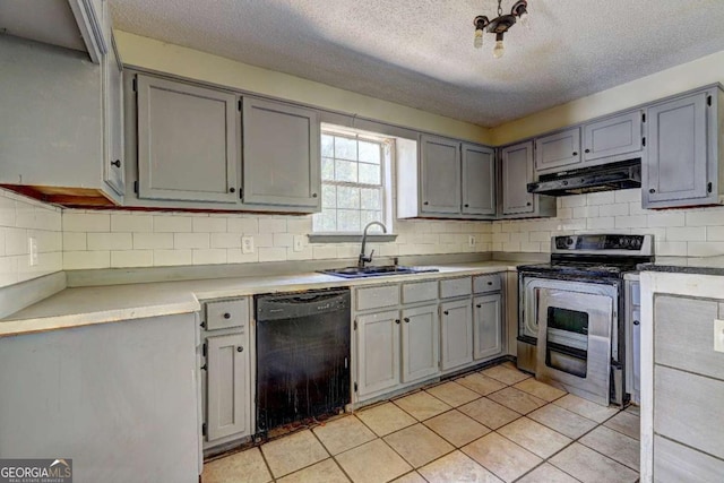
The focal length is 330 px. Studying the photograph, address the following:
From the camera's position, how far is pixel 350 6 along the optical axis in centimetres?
183

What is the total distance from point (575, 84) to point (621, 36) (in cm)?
67

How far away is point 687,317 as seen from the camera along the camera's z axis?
52.3 inches

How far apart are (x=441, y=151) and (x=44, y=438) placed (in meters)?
3.20

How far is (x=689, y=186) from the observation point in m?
2.31

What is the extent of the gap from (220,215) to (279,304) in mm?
864

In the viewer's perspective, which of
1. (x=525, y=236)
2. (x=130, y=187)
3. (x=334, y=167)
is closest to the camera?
(x=130, y=187)

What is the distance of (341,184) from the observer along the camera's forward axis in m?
3.03

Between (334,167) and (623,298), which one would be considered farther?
(334,167)

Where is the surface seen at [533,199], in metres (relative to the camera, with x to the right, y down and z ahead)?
(1.67, -0.41, 3.26)

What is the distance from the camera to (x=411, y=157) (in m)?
3.12

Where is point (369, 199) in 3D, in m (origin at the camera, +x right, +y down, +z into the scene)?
(0.07, -0.40, 3.23)

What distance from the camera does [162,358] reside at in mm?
1431

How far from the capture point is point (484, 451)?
1869mm

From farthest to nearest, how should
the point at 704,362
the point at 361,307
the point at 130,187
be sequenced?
the point at 361,307 → the point at 130,187 → the point at 704,362

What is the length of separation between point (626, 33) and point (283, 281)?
2.66 metres

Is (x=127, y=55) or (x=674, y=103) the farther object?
(x=674, y=103)

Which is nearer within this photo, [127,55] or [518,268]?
[127,55]

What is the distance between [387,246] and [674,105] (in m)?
2.38

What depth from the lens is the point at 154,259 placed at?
85.7 inches

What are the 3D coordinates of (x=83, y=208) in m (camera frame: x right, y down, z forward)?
(-1.65, -0.19, 1.98)

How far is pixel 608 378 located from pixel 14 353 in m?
3.25

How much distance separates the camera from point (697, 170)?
2.28 meters
